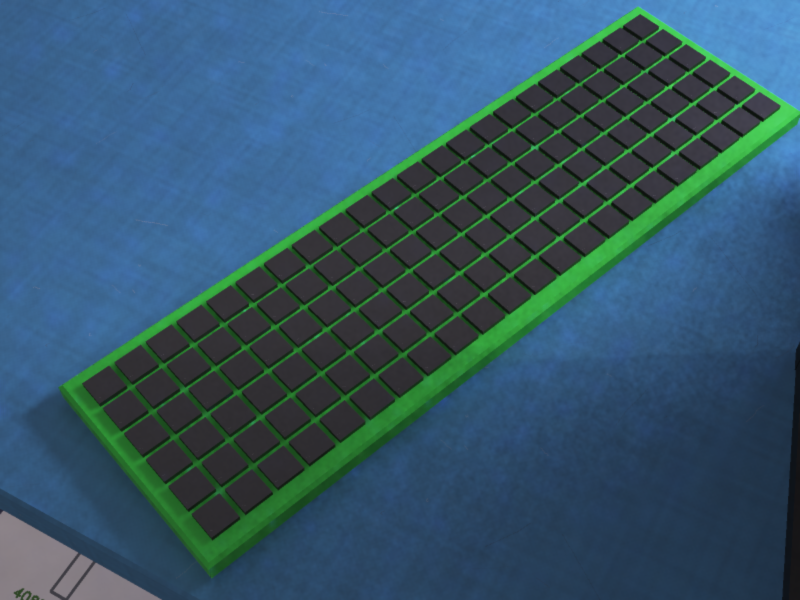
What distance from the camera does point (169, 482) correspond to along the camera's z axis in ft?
1.777

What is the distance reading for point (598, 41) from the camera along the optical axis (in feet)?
2.354

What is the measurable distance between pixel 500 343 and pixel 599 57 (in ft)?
0.723

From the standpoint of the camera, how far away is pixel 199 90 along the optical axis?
0.717m

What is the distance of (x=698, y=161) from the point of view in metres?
0.653

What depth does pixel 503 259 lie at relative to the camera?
61.3cm

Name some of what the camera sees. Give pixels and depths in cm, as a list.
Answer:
- keyboard (416, 282): 60.5 cm

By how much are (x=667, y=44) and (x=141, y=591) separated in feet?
2.913

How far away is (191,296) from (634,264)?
24.4 centimetres

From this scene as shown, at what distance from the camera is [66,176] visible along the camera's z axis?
0.676m

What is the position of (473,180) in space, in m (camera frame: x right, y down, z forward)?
(0.042, -0.068, 0.647)

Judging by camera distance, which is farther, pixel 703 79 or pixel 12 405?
pixel 703 79

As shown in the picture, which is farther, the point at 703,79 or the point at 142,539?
the point at 703,79

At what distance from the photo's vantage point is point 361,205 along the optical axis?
637 millimetres

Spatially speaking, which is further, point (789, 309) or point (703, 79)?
point (703, 79)

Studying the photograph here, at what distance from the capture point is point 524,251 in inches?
24.26

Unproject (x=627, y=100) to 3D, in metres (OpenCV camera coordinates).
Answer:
(0.136, -0.119, 0.682)

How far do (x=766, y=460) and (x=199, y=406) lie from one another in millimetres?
280
